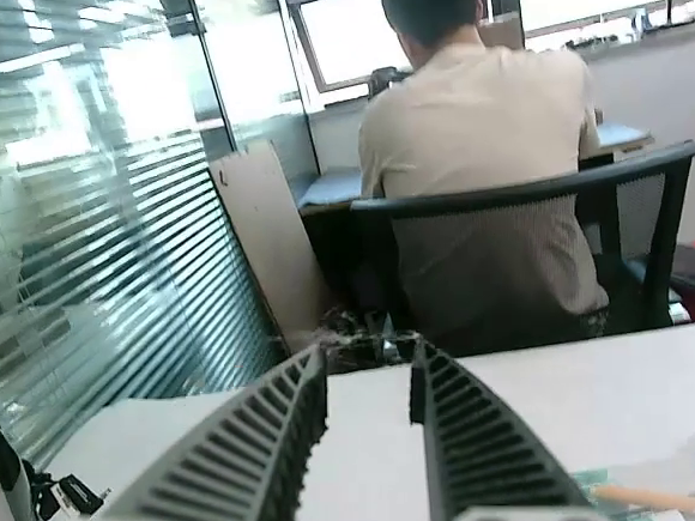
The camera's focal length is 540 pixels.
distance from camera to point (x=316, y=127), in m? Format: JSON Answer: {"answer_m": 2.351}
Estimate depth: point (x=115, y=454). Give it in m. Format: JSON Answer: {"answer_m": 0.727}
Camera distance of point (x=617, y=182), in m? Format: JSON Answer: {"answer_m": 0.749}
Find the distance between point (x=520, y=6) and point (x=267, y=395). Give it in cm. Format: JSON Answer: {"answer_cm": 248.5}
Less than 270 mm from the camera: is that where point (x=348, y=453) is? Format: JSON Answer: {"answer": false}
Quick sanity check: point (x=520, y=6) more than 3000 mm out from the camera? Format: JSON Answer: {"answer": false}
